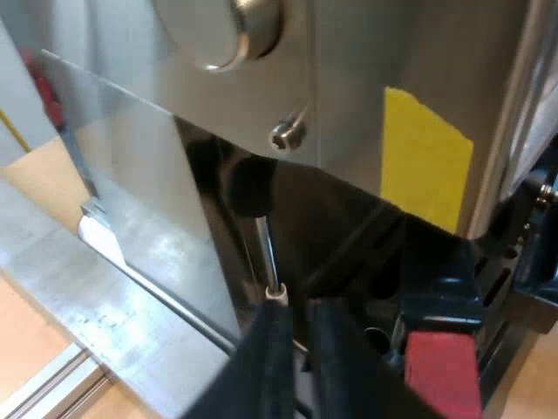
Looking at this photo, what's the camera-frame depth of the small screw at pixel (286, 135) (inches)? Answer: The small screw at pixel (286, 135) appears at a camera distance of 6.8 in.
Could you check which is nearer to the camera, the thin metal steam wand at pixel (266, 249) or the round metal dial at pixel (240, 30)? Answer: Comparing the thin metal steam wand at pixel (266, 249) and the round metal dial at pixel (240, 30), the smaller distance from the camera belongs to the round metal dial.
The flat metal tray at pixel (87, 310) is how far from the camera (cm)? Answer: Relative to the camera, the flat metal tray at pixel (87, 310) sits at a depth of 35.1 cm.
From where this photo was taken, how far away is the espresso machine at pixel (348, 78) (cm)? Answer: The range from the camera to the espresso machine at pixel (348, 78) is 14.5 cm.
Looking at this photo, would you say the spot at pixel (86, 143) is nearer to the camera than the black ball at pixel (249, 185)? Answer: Nope.
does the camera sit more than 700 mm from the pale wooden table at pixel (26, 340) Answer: Nope.
